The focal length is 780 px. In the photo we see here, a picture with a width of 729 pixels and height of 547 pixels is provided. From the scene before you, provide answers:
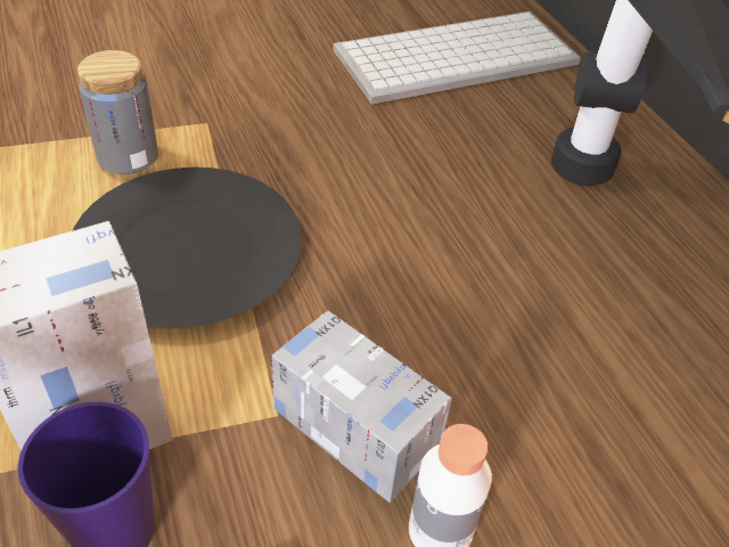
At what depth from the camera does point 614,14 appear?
2.402 ft

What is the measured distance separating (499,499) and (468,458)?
132 mm

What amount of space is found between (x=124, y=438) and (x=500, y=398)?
30.9 centimetres

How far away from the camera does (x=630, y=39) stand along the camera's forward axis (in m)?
0.735

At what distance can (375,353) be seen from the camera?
593 millimetres

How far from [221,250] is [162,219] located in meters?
0.076

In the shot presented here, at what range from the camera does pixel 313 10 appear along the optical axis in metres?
1.103

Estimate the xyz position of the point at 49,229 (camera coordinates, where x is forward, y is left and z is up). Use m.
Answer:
(0.770, 0.312, 0.043)

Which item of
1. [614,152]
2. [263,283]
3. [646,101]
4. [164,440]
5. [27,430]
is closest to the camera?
[27,430]

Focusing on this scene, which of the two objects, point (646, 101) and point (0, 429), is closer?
point (0, 429)

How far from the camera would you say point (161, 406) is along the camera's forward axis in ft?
1.894

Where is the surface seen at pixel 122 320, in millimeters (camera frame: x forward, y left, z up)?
(498, 155, -30)

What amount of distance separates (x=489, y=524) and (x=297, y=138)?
49.6cm

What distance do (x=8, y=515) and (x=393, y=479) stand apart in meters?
0.281

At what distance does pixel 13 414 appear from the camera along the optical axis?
508mm

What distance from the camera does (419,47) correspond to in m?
1.023

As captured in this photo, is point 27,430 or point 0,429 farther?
point 0,429

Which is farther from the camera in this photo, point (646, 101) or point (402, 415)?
point (646, 101)

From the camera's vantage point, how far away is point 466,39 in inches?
40.86

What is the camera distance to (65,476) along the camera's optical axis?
0.530 meters

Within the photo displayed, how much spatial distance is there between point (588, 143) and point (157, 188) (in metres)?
0.460

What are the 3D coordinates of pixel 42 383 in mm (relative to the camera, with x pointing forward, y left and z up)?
(502, 208, -71)

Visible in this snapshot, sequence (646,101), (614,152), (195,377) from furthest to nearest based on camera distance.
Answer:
(646,101), (614,152), (195,377)
